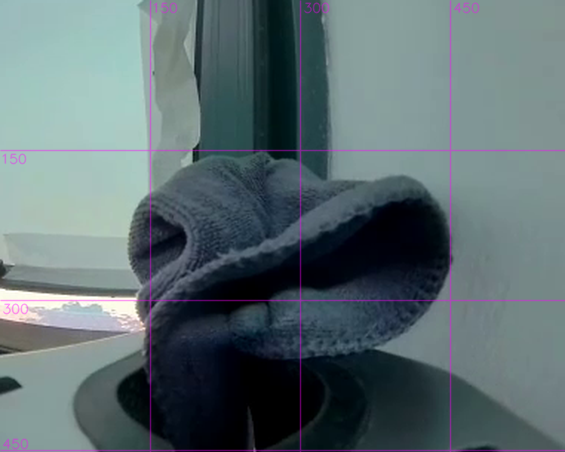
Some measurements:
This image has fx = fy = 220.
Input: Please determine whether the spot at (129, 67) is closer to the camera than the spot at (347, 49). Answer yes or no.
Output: No
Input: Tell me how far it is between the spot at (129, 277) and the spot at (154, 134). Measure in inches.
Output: 8.4
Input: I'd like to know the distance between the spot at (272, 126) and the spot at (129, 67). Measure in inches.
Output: 9.5
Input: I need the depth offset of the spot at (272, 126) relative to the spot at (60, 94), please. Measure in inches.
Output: -1.9
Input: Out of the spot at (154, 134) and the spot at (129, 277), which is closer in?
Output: spot at (154, 134)
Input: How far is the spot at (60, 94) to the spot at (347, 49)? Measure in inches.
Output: 13.6
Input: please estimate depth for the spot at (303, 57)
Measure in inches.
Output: 4.0
